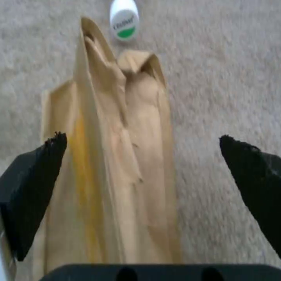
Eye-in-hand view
Camera distance of the spot at [201, 166]?
about 17.7 centimetres
Camera distance of the spot at [225, 114]?
about 20.6 centimetres
Camera distance of the spot at [12, 205]?
about 6.8 centimetres
Camera distance of the spot at [178, 104]?
about 20.4 centimetres
